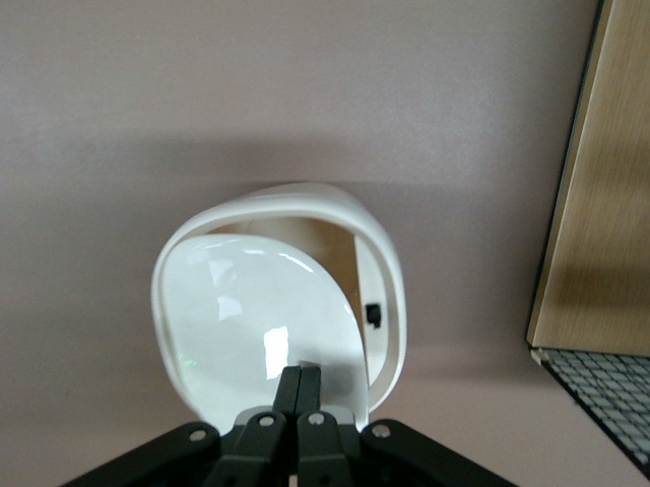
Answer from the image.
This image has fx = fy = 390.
Operator: Who is nearer to the camera, pixel [329, 224] or pixel [299, 123]?
A. pixel [299, 123]
B. pixel [329, 224]
Robot: B. pixel [329, 224]
Operator: i need the depth for the glossy lid located at [255, 316]
A. 129 millimetres
B. 196 millimetres
Robot: B. 196 millimetres
Operator: Can you estimate how far the glossy lid located at [255, 316] is from pixel [299, 123]?
A. 97 millimetres
B. 54 millimetres
C. 171 millimetres
Robot: C. 171 millimetres
Operator: Give me the direct distance from pixel [540, 157] to pixel [262, 209].
A. 353 millimetres
B. 531 millimetres
C. 234 millimetres
Robot: C. 234 millimetres
Operator: Which is further off, pixel [262, 209] or pixel [449, 312]?
A. pixel [449, 312]
B. pixel [262, 209]
Robot: A. pixel [449, 312]
Operator: Not the pixel distance, the real one: how far is pixel [449, 312] from pixel [302, 21]?
A. 80 millimetres
B. 263 millimetres
C. 145 millimetres
Robot: B. 263 millimetres
Operator: distance pixel [573, 216] and pixel [329, 224]
A. 67 millimetres
B. 215 millimetres
C. 120 millimetres
Robot: B. 215 millimetres
